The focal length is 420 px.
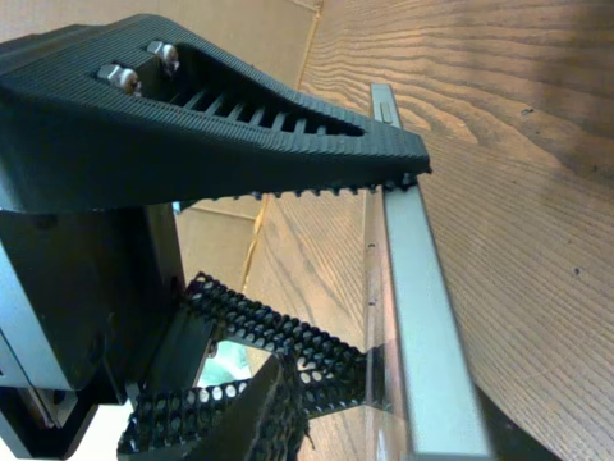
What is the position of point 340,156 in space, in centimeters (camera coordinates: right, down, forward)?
(0.7, -1.4, 8.0)

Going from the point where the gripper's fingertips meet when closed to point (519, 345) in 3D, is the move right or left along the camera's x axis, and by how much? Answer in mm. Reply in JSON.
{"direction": "right", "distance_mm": 99}

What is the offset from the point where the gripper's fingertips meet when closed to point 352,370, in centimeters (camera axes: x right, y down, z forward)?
(0.7, 1.0, 3.7)

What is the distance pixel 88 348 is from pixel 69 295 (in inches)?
0.67

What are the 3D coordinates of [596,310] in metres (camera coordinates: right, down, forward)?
(0.123, 0.034, 0.165)

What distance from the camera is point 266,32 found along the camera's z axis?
0.661 meters

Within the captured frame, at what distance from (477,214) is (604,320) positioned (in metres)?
0.097

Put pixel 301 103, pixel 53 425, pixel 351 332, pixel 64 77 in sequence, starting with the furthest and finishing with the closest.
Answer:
pixel 351 332, pixel 53 425, pixel 301 103, pixel 64 77

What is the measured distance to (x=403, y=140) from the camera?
91 millimetres

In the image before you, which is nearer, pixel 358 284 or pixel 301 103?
pixel 301 103

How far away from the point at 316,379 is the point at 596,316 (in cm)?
12.3

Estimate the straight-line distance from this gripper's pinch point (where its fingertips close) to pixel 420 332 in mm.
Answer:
45

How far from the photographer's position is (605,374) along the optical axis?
157mm

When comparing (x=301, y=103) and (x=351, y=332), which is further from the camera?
(x=351, y=332)

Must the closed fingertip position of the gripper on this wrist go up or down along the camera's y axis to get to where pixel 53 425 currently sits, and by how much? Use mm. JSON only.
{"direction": "down", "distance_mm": 19}

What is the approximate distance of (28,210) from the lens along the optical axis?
6.7cm

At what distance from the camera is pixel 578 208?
181 mm

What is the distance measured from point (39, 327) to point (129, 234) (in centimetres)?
4.4

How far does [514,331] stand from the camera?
0.203m

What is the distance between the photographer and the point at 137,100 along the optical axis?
0.230 ft

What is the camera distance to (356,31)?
1.650 ft

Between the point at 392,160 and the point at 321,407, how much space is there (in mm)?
79

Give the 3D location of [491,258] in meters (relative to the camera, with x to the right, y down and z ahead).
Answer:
(0.105, 0.016, 0.227)

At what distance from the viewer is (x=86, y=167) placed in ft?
0.216

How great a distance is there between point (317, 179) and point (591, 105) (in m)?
0.175

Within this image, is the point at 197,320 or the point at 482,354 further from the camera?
the point at 482,354

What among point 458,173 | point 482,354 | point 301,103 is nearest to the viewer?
point 301,103
